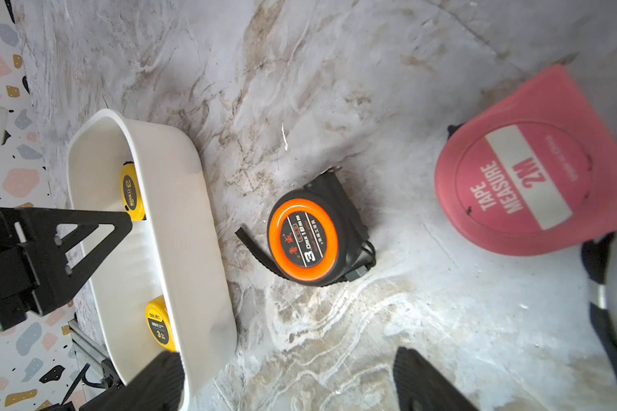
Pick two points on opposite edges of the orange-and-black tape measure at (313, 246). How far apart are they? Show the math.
Real size ≈ 5.3 cm
Edges: (283, 196), (334, 282)
Size in the image = √((334 − 283)² + (282 − 196)²) = 100 px
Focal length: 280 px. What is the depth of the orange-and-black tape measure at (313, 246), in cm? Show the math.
Distance = focal length × real size ÷ size in the image = 280 × 5.3 ÷ 100 = 14.8 cm
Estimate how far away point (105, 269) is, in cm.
30.4
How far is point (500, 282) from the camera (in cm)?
13.4
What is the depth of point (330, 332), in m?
0.199
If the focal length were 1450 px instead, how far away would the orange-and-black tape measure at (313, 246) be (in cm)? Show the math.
Distance = focal length × real size ÷ size in the image = 1450 × 5.3 ÷ 100 = 76.8 cm
